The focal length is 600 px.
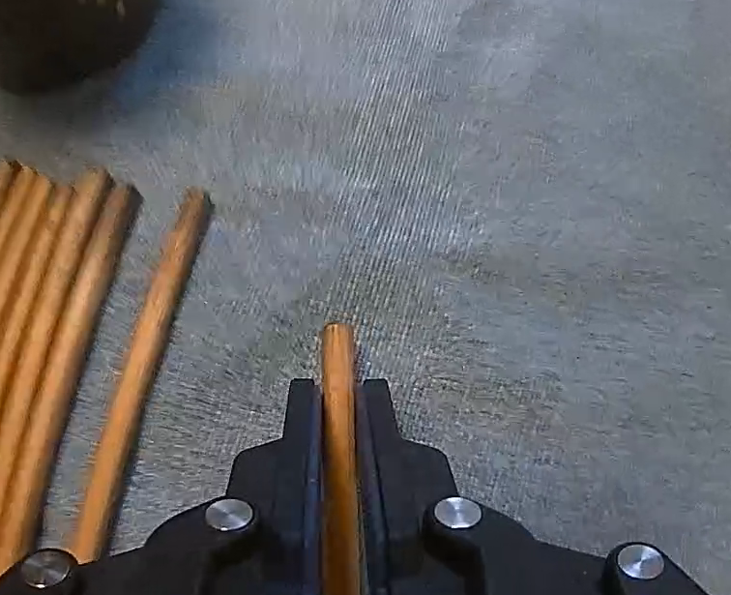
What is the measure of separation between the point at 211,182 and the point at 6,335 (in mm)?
71

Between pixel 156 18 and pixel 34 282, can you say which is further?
pixel 156 18

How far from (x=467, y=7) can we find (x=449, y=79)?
1.30 inches

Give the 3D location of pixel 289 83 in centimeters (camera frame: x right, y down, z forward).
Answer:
(-2.2, -6.3, 16.6)

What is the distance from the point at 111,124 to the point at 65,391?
0.267ft

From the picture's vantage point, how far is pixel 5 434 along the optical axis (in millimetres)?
127

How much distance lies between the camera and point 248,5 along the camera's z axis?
0.581 feet

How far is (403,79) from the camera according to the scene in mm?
167

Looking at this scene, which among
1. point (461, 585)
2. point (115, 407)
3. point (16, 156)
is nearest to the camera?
point (461, 585)

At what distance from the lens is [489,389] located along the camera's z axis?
140 mm

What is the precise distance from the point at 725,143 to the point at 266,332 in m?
0.153

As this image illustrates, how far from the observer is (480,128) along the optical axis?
0.532 ft

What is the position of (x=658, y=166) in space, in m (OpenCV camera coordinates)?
(0.088, -0.037, 0.159)

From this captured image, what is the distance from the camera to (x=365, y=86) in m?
0.166

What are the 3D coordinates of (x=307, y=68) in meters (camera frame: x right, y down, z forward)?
(-0.017, -0.069, 0.168)

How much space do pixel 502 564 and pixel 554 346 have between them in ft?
0.263

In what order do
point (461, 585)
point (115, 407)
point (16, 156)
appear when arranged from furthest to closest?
1. point (16, 156)
2. point (115, 407)
3. point (461, 585)

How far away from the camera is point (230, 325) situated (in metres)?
0.144

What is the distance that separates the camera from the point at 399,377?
0.140 m

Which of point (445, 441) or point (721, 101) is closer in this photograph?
point (445, 441)

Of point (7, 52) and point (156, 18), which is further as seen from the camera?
point (156, 18)

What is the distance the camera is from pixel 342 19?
0.174m

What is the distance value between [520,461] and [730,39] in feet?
0.565
